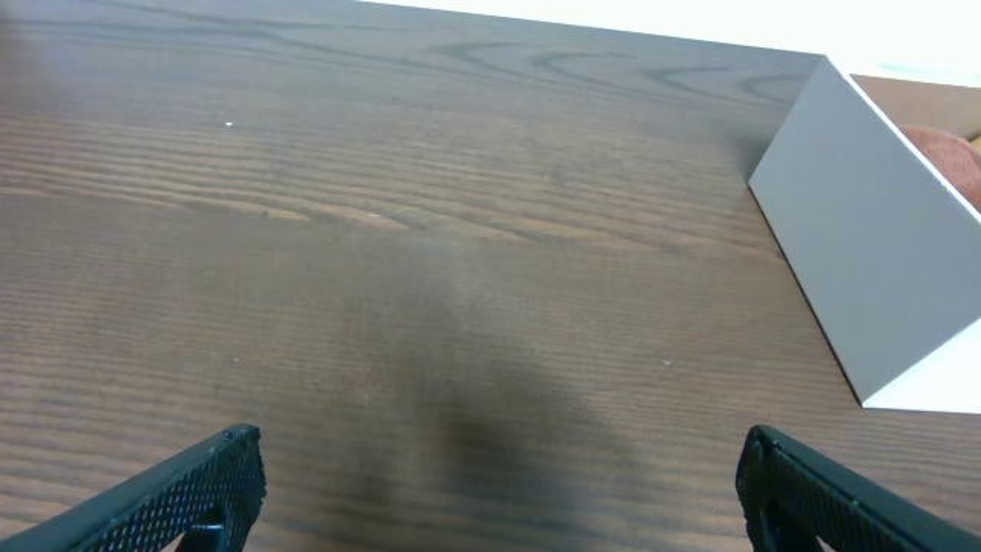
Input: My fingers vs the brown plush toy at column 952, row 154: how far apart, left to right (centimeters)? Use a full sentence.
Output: The off-center distance of the brown plush toy at column 952, row 154 from the gripper centerline is 23.5 cm right.
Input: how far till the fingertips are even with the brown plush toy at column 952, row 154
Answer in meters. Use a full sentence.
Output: The axial distance from the jaws to the brown plush toy at column 952, row 154 is 0.184 m.
